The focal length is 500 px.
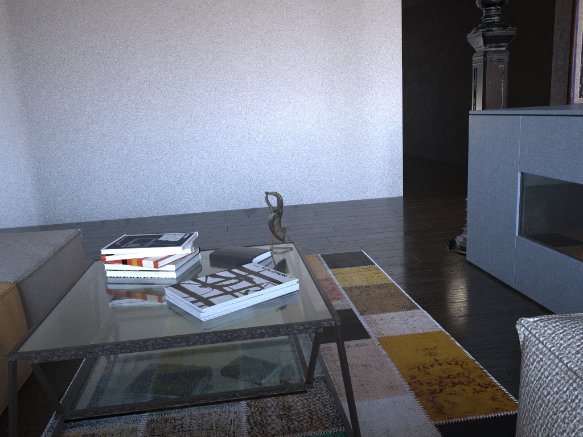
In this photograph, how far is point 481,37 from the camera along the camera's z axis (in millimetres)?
2790

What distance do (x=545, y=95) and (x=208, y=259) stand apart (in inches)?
178

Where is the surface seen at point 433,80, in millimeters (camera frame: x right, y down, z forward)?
(2149, -2139, 7639)

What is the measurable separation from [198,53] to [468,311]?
3325 mm

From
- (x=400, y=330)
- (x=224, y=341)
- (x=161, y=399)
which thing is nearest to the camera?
(x=224, y=341)

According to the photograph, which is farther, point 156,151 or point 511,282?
point 156,151

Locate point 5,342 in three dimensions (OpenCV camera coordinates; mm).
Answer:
(-915, 387, 1615)

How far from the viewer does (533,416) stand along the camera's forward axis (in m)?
0.54

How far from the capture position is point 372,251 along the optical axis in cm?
318

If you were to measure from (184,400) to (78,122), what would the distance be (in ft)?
12.5

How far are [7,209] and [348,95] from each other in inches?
128

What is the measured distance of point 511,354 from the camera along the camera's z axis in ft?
5.94

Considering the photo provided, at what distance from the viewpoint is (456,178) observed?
232 inches

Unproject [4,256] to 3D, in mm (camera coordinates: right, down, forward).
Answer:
(-1186, 145, 2088)

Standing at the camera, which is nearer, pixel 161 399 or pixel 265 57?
pixel 161 399

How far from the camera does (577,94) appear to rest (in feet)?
16.2

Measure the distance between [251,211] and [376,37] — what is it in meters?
1.96

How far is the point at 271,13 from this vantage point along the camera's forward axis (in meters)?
4.45

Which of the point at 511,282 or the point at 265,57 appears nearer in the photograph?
the point at 511,282

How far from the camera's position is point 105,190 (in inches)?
181

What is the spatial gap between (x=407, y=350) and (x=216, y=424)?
0.76 m

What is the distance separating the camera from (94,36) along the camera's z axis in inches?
169

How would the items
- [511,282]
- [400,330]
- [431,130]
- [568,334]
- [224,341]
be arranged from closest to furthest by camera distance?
[568,334] < [224,341] < [400,330] < [511,282] < [431,130]
